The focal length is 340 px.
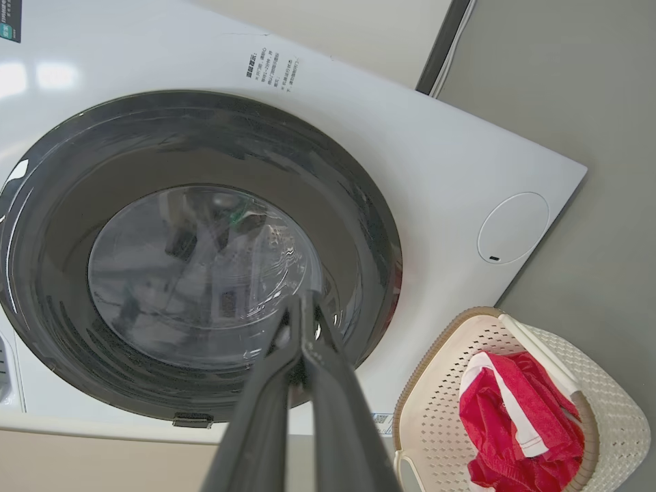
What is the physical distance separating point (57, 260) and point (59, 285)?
1.11 inches

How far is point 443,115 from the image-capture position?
311 millimetres

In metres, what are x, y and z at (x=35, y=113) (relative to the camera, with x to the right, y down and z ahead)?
(-0.238, -0.109, 0.246)

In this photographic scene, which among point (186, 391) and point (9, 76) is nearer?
point (9, 76)

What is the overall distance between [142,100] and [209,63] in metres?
0.063

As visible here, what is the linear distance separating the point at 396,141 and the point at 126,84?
0.774ft

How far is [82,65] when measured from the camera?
24.1cm

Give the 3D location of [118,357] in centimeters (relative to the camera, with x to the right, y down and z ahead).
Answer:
(-23.7, 12.7, 35.6)

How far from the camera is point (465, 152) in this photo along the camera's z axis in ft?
1.085

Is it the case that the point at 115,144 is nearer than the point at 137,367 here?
Yes

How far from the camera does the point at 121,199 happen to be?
0.912 ft

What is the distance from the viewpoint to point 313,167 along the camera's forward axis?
287 millimetres

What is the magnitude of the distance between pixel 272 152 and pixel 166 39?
0.119 meters

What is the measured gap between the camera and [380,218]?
32.3cm

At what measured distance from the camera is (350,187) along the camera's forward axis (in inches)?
11.86

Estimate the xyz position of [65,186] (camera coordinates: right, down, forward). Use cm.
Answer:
(-21.9, -5.0, 25.8)

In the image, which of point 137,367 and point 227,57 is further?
point 137,367

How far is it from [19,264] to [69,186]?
0.307 ft

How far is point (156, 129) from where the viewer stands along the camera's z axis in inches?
9.81

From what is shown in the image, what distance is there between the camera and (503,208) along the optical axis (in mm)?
367

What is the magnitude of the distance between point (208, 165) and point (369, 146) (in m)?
0.145
